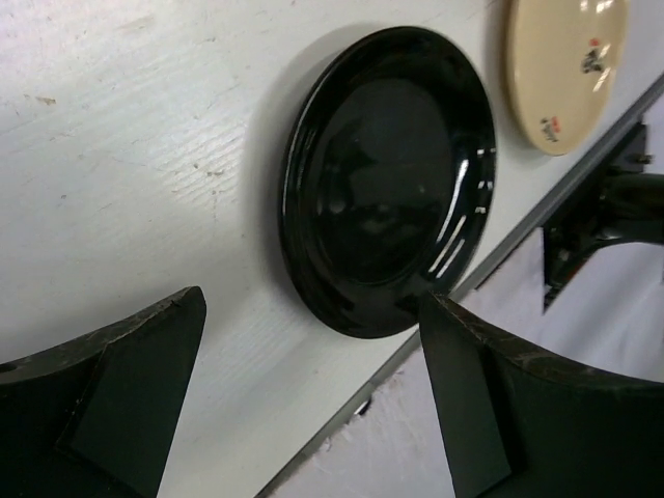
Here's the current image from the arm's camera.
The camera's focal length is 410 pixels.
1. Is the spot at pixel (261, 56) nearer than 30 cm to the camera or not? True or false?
true
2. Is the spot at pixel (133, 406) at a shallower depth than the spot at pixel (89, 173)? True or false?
true
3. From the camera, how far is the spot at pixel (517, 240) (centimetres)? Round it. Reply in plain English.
Close to 32 cm.
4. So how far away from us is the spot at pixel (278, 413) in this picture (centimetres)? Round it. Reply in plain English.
Approximately 21 cm.
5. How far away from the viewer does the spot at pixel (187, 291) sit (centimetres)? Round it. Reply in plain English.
Maybe 14 cm.
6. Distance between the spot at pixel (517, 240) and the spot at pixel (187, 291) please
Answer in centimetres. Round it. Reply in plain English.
I get 27 cm.
